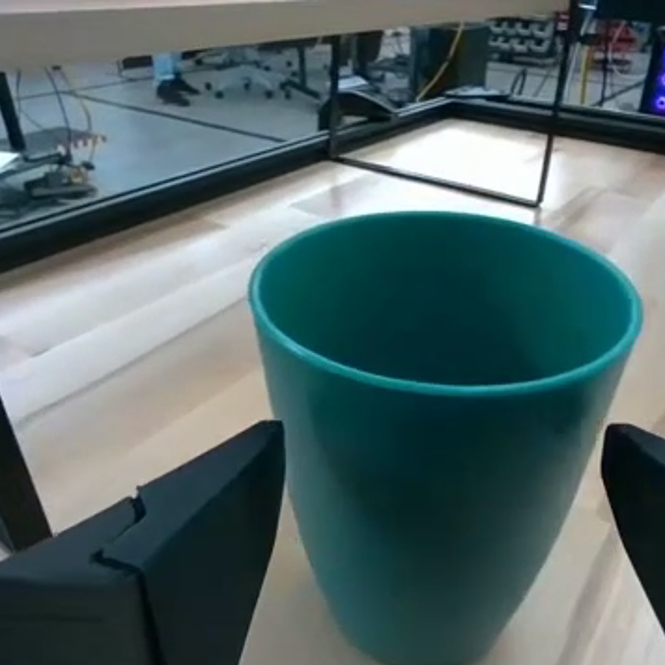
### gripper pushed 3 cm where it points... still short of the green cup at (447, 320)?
Yes

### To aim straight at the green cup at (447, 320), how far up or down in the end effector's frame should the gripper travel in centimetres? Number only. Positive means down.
-0.7

